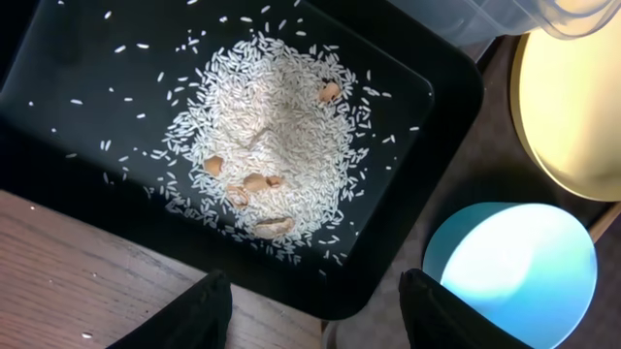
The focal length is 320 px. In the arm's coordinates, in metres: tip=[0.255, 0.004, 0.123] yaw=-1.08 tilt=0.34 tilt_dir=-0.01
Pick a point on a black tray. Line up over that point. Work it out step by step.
Black tray: pixel (68, 67)
Where the gripper would land: (281, 195)
Error right in the picture ≈ -0.129 m
Error up in the picture ≈ 0.081 m
Picture right, in the arm's axes = (cos(yaw), sin(yaw)) = (cos(-1.08), sin(-1.08)) = (0.471, -0.882)
Picture up, in the arm's axes = (-sin(yaw), cos(yaw)) = (0.882, 0.471)
Move = error right × picture right + error up × picture up = -0.129 × (0.471, -0.882) + 0.081 × (0.882, 0.471) = (0.011, 0.152) m
Target = tip + move = (0.255, 0.004) + (0.011, 0.152) = (0.266, 0.156) m
Length of the move = √(0.011² + 0.152²) = 0.152 m
Lined up before moving (within 0.02 m)? 0.152 ≥ 0.02, so no
